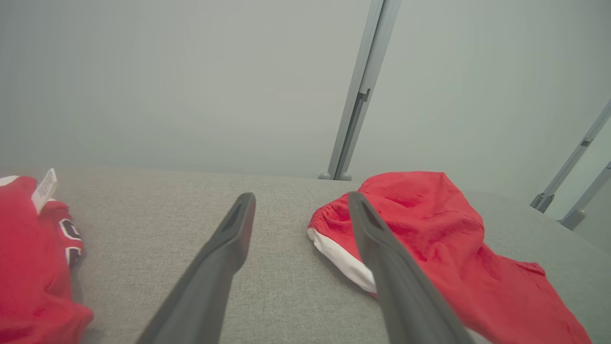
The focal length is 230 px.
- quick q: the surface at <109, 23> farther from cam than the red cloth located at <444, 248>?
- yes
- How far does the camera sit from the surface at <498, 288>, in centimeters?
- 23.0cm
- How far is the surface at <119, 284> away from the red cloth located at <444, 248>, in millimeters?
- 303mm
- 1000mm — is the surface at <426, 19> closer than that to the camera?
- yes
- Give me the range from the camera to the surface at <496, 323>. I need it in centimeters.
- 19.4cm
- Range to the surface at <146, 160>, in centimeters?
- 58.6cm
